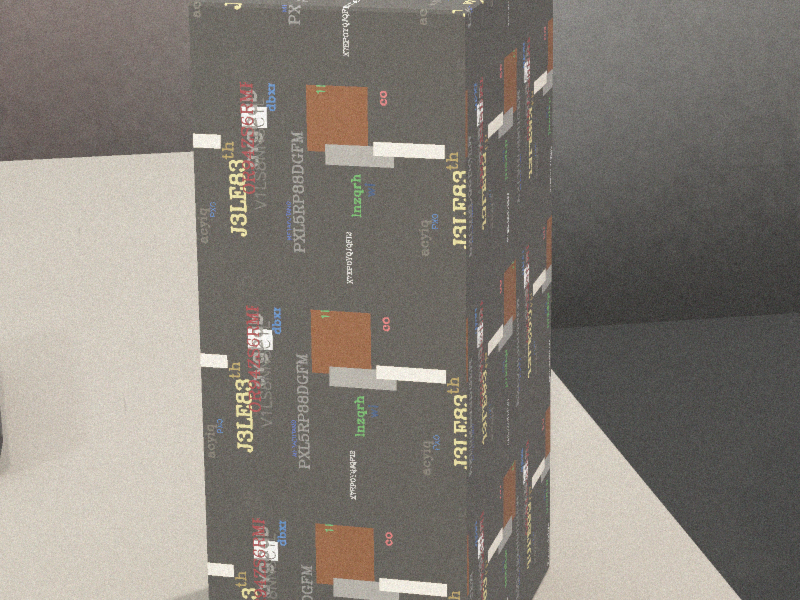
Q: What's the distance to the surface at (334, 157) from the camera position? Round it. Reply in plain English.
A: The surface at (334, 157) is at a depth of 56 centimetres.
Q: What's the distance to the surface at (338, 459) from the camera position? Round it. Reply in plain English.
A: The surface at (338, 459) is at a depth of 58 centimetres.
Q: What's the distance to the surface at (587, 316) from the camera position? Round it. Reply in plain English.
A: The surface at (587, 316) is at a depth of 369 centimetres.
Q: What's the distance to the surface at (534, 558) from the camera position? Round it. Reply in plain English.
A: The surface at (534, 558) is at a depth of 66 centimetres.
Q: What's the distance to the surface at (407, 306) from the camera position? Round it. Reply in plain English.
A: The surface at (407, 306) is at a depth of 57 centimetres.
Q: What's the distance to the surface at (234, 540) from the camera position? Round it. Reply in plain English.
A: The surface at (234, 540) is at a depth of 60 centimetres.
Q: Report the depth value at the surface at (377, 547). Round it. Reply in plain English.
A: The distance between the lens and the surface at (377, 547) is 59 centimetres.
